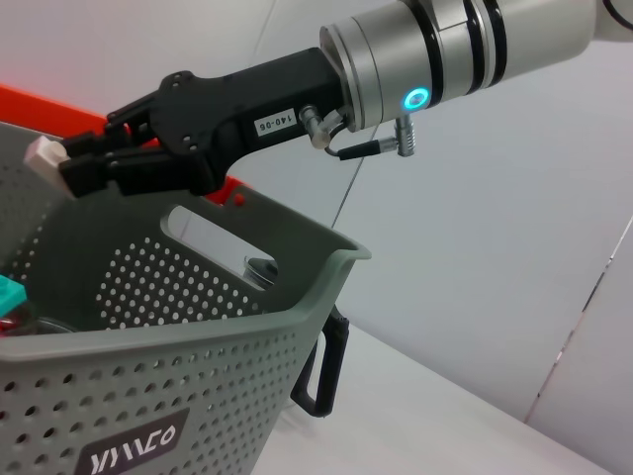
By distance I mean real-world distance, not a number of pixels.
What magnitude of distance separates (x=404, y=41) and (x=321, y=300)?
0.463ft

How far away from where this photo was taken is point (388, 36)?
1.012 ft

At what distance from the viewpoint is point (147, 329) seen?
0.712 ft

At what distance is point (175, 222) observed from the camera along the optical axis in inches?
24.87

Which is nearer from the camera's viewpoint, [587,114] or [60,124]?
[60,124]

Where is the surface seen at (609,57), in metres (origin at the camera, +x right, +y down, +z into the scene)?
(0.397, -0.243, 0.806)

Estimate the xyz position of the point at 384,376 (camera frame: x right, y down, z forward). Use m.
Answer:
(0.095, 0.174, 0.775)

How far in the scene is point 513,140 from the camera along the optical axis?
854mm

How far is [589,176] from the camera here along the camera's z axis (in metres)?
0.824

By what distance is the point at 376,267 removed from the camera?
36.86 inches

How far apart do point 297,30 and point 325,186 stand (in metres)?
0.317

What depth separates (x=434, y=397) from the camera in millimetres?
781

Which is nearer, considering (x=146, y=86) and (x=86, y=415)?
(x=86, y=415)

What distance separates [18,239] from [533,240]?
66.7 centimetres

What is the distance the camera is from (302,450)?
0.511 meters

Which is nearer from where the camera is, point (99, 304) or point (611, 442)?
point (99, 304)

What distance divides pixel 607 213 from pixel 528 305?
0.533 feet
